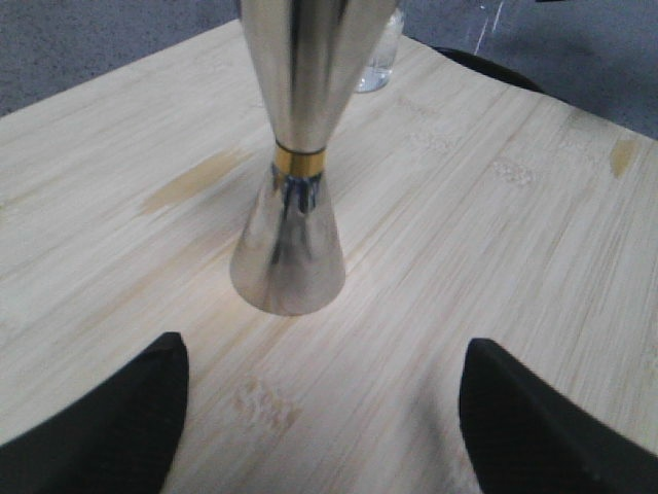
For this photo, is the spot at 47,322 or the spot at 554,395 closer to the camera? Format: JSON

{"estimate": "spot at 554,395"}

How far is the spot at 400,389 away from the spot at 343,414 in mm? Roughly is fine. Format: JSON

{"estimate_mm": 20}

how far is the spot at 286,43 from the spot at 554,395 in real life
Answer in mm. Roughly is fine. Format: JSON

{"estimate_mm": 82}

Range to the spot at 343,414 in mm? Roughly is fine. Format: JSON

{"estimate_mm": 149}

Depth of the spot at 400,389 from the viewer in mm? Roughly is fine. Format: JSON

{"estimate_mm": 156}

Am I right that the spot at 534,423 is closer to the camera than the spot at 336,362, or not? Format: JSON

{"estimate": true}

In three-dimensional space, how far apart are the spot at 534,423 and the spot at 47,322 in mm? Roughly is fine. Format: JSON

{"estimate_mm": 142}

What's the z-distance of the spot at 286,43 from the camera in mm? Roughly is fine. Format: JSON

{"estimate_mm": 102}

